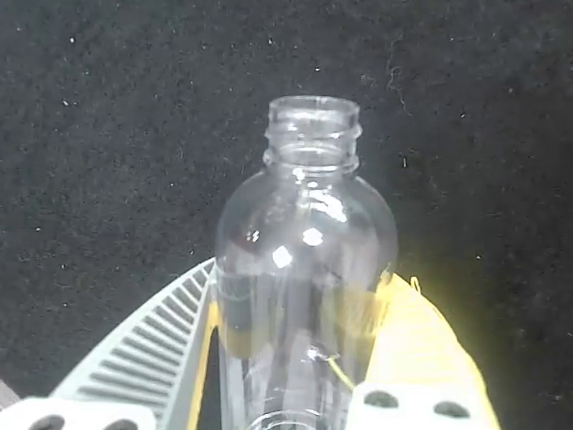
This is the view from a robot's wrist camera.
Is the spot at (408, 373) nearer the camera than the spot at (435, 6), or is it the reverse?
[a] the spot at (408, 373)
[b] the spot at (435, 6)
a
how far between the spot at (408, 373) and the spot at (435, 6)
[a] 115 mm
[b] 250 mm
a
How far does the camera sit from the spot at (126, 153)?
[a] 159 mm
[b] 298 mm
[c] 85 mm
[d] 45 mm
a
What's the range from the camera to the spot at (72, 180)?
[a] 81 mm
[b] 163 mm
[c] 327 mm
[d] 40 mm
b
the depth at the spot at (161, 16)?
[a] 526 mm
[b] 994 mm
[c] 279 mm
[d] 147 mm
d
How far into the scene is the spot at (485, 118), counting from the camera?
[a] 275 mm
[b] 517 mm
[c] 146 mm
c
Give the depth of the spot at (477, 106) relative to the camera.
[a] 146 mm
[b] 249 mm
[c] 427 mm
a
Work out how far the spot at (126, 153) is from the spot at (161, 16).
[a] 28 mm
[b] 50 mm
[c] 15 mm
b
